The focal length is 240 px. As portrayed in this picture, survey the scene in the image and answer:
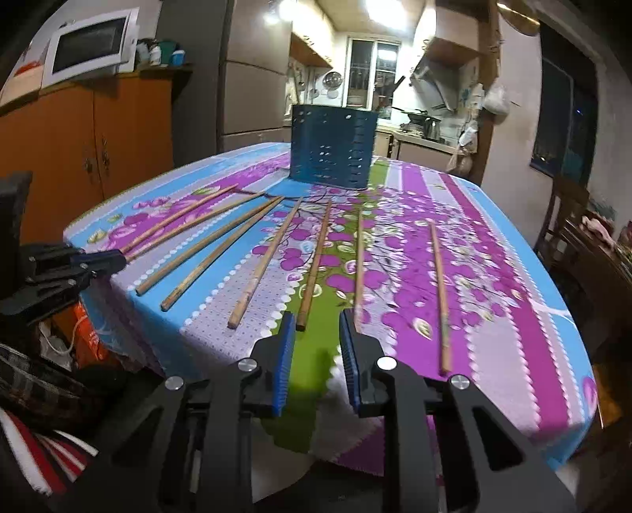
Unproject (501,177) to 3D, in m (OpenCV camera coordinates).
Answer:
(1.201, -0.549, 1.181)

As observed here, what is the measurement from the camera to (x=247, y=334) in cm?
14.7

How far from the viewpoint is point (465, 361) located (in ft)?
0.45

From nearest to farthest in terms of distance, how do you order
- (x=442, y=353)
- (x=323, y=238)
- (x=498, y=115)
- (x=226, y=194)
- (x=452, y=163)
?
(x=442, y=353) < (x=323, y=238) < (x=226, y=194) < (x=498, y=115) < (x=452, y=163)

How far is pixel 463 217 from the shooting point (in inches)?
14.27

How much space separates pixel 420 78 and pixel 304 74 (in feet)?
5.23

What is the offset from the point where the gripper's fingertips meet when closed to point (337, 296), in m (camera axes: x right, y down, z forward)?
(0.014, -0.009, 0.056)

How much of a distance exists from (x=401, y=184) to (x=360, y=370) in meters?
0.47

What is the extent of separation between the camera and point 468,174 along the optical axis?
1323mm

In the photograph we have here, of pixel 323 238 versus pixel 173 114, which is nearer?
pixel 323 238

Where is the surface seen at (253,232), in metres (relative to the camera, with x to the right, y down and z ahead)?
(-0.070, -0.031, 0.257)

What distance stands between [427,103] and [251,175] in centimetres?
337.9

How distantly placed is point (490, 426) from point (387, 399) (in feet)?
0.12

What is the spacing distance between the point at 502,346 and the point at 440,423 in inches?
5.45

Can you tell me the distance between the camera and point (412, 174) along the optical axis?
0.58 metres

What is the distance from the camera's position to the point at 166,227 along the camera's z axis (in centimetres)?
25.7

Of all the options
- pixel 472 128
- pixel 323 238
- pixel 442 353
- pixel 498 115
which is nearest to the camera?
pixel 442 353

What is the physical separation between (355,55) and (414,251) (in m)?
3.85

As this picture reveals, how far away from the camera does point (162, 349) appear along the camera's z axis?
0.16 metres

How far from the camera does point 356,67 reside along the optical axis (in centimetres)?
269.8

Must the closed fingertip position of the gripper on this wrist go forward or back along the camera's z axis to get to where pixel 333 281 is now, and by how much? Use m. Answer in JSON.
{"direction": "forward", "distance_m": 0.071}

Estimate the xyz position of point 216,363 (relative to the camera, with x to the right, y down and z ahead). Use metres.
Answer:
(-0.065, 0.065, 0.136)

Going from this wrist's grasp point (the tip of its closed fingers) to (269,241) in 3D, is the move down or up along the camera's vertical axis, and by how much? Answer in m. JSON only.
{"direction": "up", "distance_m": 0.056}

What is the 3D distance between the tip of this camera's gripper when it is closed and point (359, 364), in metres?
0.05

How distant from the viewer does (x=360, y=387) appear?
70 millimetres

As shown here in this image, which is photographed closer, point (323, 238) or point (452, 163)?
point (323, 238)

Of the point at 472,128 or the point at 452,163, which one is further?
the point at 452,163
